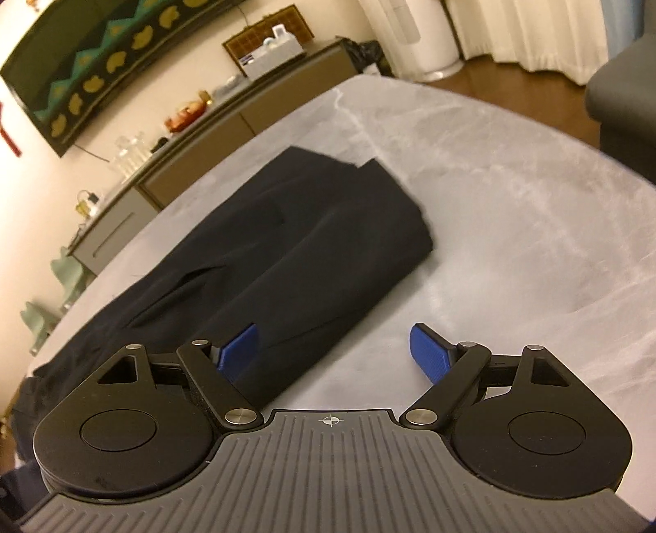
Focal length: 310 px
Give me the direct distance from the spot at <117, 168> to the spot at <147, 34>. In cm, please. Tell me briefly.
The 3D distance between the spot at <117, 168> and the spot at <147, 34> comes to 70.3 centimetres.
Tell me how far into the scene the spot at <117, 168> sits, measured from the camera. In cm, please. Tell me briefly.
The spot at <117, 168> has a depth from the camera of 123.1 centimetres.
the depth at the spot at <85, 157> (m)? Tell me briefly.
From the viewpoint of this photo, the spot at <85, 157> is 1.111 metres away.
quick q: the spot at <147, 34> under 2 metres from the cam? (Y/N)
Y
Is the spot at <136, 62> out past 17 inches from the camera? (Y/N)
Y
